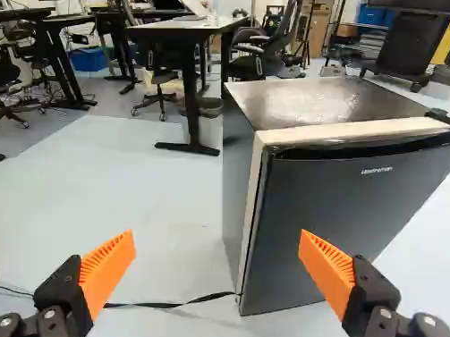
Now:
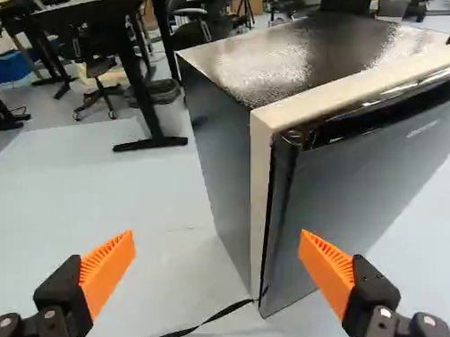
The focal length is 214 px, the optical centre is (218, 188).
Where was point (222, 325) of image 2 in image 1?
[203, 310]
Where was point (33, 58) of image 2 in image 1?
[111, 57]
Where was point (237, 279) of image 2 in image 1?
[228, 277]
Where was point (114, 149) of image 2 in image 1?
[156, 146]
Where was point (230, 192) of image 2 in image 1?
[237, 192]
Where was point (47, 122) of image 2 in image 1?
[109, 111]
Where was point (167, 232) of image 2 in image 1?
[180, 223]
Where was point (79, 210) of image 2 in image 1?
[115, 187]
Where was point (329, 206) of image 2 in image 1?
[302, 213]
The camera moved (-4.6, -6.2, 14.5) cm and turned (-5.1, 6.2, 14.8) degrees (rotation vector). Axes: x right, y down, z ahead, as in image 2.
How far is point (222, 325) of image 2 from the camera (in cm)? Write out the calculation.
Match in image 1: (203, 310)
Lens distortion: small
With the camera's turn undone = (203, 310) rotated by (5.1, -6.2, -14.8) degrees = (209, 289)
Disparity in y = 289 − 325 = -36 px
Pixels from centre = 289 − 188 = 101 px
Depth = (focal length × move down − pixels from centre × move ahead) ÷ disparity = (214 × (-6.2) − 101 × 14.5) ÷ (-36) = (-1326.8 − 1464.5) ÷ (-36) = -2791.3 ÷ (-36) = 77.5 cm
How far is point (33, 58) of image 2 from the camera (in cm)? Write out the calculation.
Match in image 1: (111, 57)
Lens distortion: too large to triangulate
Estimated depth ≈ 313.4 cm
